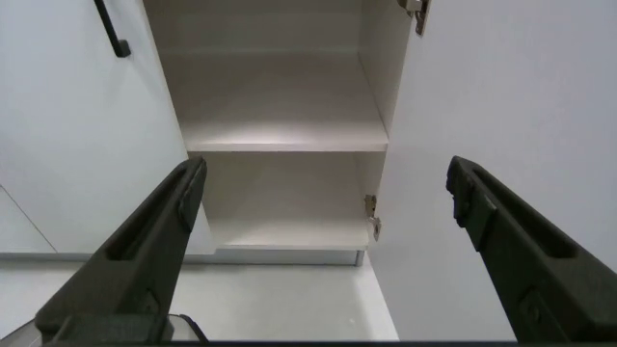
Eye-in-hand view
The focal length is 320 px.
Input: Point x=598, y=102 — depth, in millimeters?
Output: About 202 mm from the camera.
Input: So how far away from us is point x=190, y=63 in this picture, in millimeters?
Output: Somewhere near 834 mm.
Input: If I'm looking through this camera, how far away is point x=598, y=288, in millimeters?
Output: About 66 mm from the camera.
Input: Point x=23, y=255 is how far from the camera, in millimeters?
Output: Somewhere near 863 mm.
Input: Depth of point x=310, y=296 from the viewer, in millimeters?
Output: Depth: 768 mm.
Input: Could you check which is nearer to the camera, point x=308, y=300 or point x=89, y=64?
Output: That would be point x=89, y=64.
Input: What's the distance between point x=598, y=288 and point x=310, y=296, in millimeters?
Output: The distance is about 756 mm.
